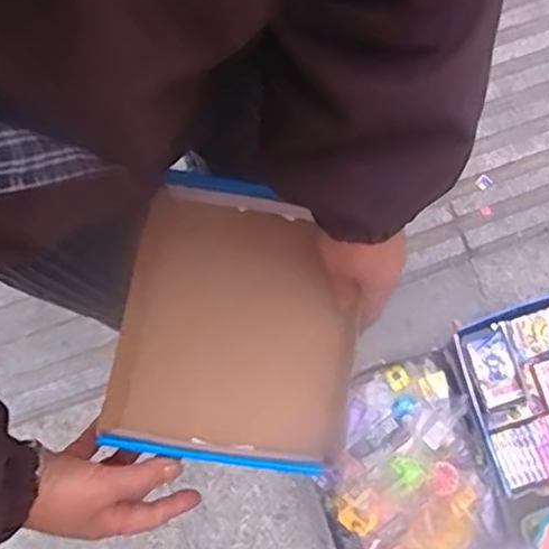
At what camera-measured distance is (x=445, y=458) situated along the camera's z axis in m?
1.08

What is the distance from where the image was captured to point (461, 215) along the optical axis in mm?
1201

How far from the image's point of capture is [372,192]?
426 millimetres

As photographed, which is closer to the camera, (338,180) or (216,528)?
(338,180)

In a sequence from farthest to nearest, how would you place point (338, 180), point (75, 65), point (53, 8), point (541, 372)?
1. point (541, 372)
2. point (338, 180)
3. point (75, 65)
4. point (53, 8)

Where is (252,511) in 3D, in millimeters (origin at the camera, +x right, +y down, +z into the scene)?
(-28, 376, 1146)

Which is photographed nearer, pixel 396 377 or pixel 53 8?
pixel 53 8

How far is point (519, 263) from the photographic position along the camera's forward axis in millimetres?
1169

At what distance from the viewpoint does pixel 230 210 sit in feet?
2.04

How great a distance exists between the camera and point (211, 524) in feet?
3.78

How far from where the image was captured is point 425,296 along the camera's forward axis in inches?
47.26

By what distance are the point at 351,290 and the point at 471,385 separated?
1.990ft

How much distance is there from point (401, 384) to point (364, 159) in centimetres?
76.7

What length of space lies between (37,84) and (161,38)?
0.149 ft

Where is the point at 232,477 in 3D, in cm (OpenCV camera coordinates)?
(-6.0, 32.6, 116.3)

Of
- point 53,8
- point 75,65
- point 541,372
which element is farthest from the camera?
point 541,372

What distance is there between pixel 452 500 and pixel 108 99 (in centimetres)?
96.1

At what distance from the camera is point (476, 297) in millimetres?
1178

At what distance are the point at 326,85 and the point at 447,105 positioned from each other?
73mm

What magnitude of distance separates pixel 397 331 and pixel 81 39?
1006 mm

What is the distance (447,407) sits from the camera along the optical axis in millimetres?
1092

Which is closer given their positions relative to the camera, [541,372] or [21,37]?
[21,37]

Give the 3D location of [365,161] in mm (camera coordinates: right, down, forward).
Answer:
(55, -65, 411)
